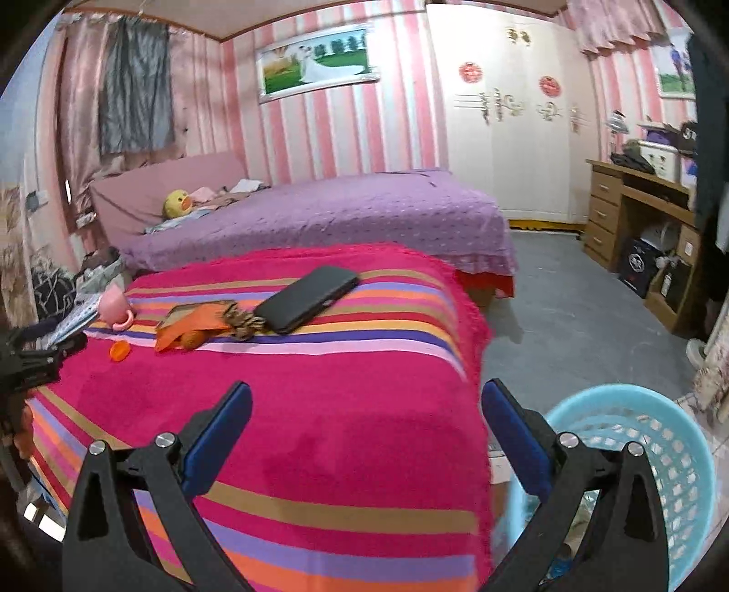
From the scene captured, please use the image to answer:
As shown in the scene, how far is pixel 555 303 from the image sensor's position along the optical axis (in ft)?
3.887

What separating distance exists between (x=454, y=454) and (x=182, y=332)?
1.165 feet

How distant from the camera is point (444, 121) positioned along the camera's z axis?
189.1 centimetres

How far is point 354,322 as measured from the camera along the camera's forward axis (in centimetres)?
33.6

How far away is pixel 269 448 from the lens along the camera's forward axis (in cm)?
19.5

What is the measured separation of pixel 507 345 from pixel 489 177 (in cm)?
168.3

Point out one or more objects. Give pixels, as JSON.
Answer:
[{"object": "light blue basket", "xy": [647, 437]}]

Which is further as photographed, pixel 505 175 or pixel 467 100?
pixel 505 175

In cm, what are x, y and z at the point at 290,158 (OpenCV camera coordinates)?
(-83.9, -155.2, 275.6)

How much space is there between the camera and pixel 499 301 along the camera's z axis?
1259mm

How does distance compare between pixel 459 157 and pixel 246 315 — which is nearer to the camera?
pixel 246 315

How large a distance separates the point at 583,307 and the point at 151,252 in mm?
2317

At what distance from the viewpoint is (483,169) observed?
2027mm

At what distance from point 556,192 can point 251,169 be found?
3.223 metres

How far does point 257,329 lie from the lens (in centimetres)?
34.3

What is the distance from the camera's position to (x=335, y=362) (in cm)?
28.2

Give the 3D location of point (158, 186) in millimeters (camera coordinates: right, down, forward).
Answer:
(-1633, -884, 1639)
